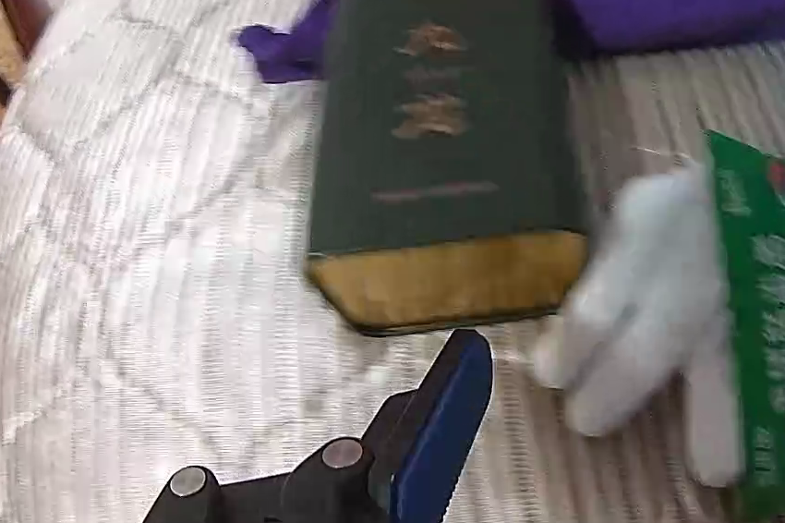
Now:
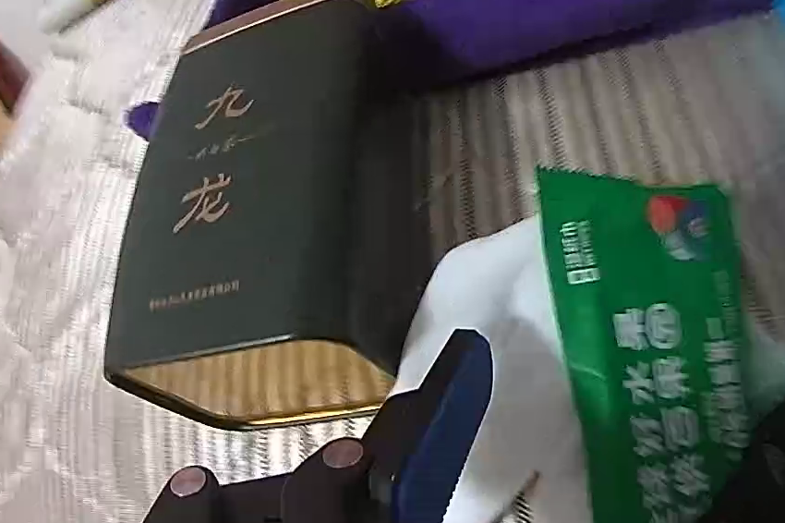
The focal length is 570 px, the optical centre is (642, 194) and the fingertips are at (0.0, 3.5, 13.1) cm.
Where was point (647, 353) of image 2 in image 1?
[770, 268]
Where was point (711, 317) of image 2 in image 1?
out of view
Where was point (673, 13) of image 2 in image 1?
[748, 27]
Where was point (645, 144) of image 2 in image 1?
[734, 129]
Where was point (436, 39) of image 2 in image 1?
[577, 17]
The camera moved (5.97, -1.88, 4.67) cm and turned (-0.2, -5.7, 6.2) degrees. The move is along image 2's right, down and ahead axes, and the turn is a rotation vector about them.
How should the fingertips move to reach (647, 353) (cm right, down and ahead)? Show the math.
In image 1: (770, 268)
Lens distortion: small
With the camera's turn undone = (770, 268) rotated by (0.2, 5.7, -6.2) degrees = (838, 250)
Disparity in x = 838 - 647 = 191 px
Pixels from centre = 838 - 642 = 196 px
Depth = (focal length · move right - pixels from centre · move ahead) / disparity = (570 · 5.97 - 196 · 4.67) / 191 = (3402.9 - 915.32) / 191 = 2487.58 / 191 = 13.0 cm
Right of the camera = (x - centre x) · depth / focal length = (647 - 642) · 13.0 / 570 = 0.1 cm
Down from the camera = (y - centre y) · depth / focal length = (353 - 194) · 13.0 / 570 = 3.6 cm
Offset = (right, down, depth) - fingertips = (0.1, 3.6, 13.0) - (0.0, 3.5, 13.1) = (0.1, 0.1, -0.1) cm
Between the fingers? yes
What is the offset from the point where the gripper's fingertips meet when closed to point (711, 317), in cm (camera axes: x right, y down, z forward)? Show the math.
In image 1: out of view, so can't triangulate
Estimated depth ≈ 13.7 cm
Right of the camera = (x - centre x) · depth / focal length = (711 - 642) · 13.7 / 570 = 1.7 cm
Down from the camera = (y - centre y) · depth / focal length = (317 - 194) · 13.7 / 570 = 3.0 cm
Offset = (right, down, depth) - fingertips = (1.7, 3.0, 13.7) - (0.0, 3.5, 13.1) = (1.7, -0.5, 0.6) cm
Between the fingers? maybe
